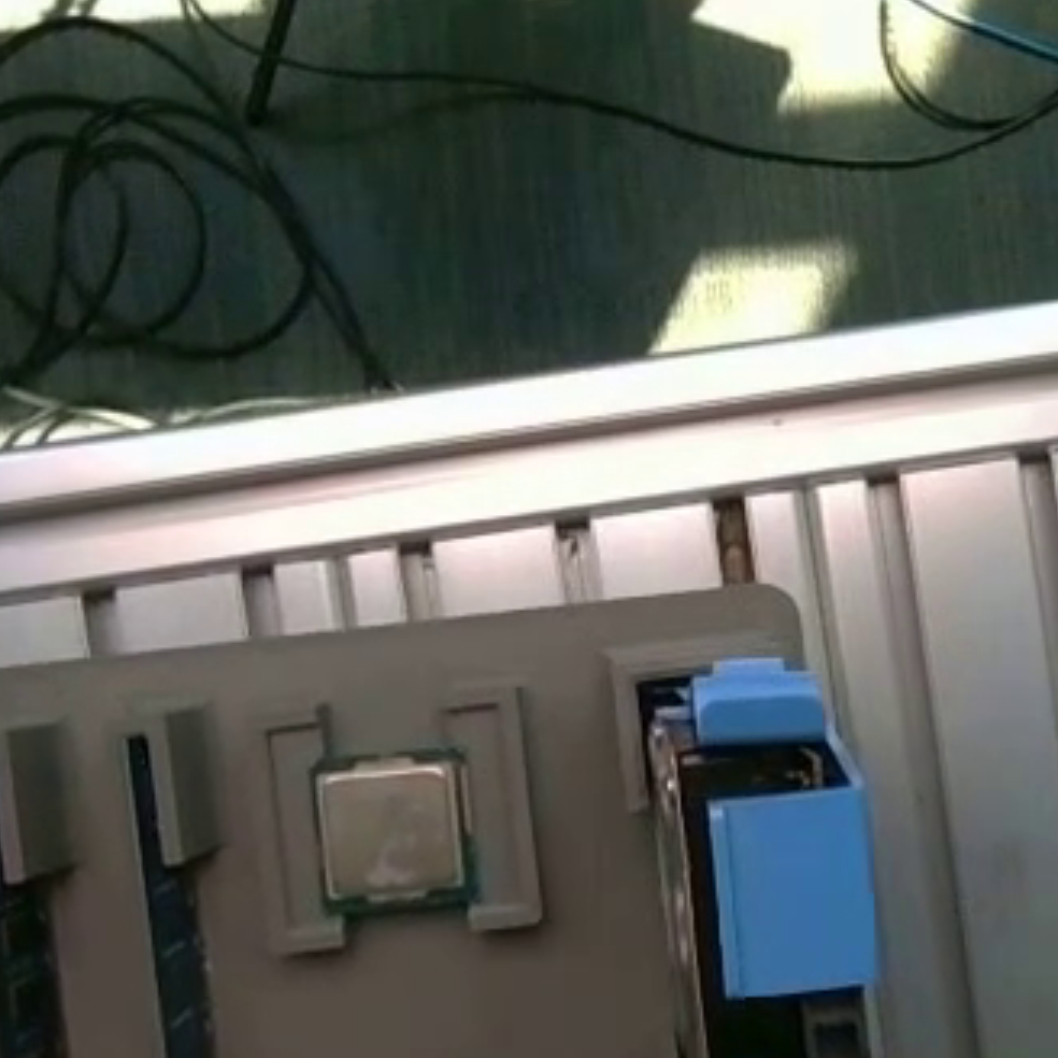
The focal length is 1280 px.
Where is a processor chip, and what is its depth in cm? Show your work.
Position in the image: (391, 827)
Endpoints: (385, 761), (401, 905)
Apparent size = √((401 − 385)² + (905 − 761)²) = 145 px
Real size ≈ 3.5 cm
Distance from the camera = focal length × real size / apparent size = 1280 × 3.5 / 145 = 30.9 cm
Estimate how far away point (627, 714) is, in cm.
28.6
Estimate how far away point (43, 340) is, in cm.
114.3
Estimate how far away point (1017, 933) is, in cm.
33.1
